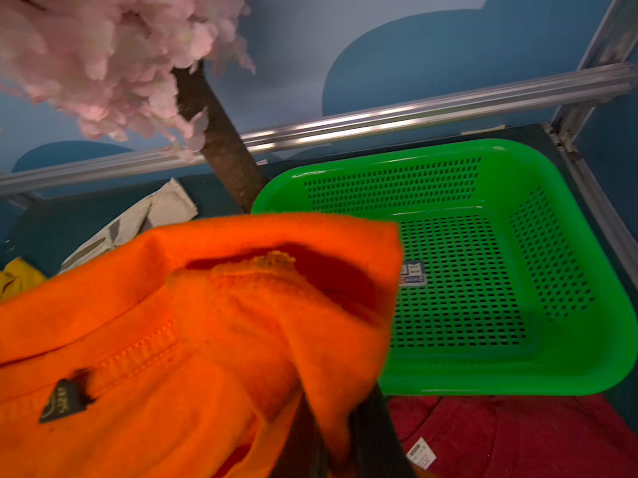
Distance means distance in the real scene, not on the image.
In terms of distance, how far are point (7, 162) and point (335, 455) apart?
2.879 feet

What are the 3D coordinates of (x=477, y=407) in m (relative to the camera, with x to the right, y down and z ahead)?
(0.171, 0.169, 0.293)

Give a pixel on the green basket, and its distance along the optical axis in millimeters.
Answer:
(489,377), 238 millimeters

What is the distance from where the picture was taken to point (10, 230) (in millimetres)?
667

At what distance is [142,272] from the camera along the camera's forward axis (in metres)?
0.11

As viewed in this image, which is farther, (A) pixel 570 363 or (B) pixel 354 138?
(B) pixel 354 138

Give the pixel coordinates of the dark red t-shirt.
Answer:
(532, 440)

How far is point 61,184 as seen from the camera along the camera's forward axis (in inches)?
23.47

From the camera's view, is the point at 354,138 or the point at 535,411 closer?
the point at 535,411

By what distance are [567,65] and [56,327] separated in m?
0.61

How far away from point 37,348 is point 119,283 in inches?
1.99

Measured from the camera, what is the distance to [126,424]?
0.12 meters

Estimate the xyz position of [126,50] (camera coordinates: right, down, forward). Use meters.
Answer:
(-0.126, -0.115, 0.180)

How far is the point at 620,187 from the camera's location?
1.252 ft

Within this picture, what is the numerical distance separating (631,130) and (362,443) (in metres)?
0.55

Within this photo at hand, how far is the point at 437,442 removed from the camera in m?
0.29

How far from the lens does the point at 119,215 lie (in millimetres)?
602

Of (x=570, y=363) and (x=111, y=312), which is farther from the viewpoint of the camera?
(x=570, y=363)

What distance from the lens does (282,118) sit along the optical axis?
483 millimetres

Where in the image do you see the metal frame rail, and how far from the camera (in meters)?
(404, 114), 0.432 meters
